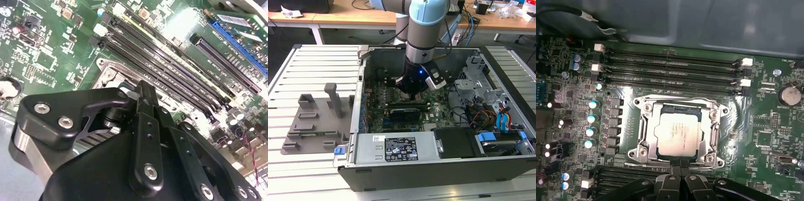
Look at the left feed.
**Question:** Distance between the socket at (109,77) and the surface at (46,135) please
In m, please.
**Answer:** 0.105 metres.

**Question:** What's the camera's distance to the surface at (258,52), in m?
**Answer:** 0.118 metres.

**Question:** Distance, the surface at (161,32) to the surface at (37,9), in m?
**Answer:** 0.107 metres.

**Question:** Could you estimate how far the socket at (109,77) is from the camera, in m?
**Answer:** 0.164 metres.

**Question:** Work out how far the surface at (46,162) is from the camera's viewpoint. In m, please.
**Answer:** 0.063 metres.

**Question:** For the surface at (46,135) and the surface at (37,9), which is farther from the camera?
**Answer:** The surface at (37,9).

